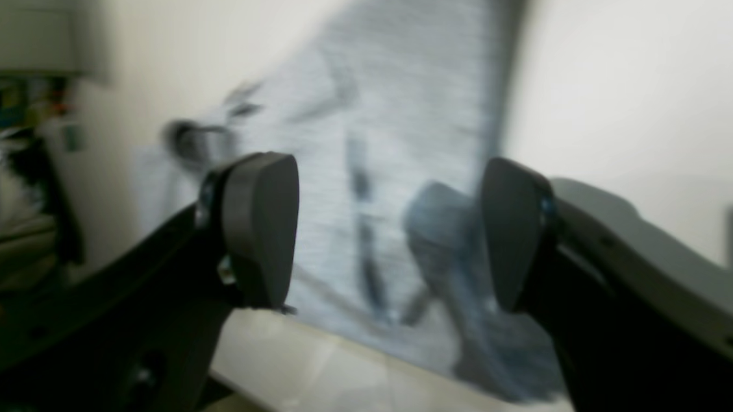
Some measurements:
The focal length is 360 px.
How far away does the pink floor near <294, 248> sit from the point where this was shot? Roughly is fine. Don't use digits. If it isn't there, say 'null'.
null

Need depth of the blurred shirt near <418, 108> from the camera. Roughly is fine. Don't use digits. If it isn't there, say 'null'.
one hundred seventy-nine millimetres

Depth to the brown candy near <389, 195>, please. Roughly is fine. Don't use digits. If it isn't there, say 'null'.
null

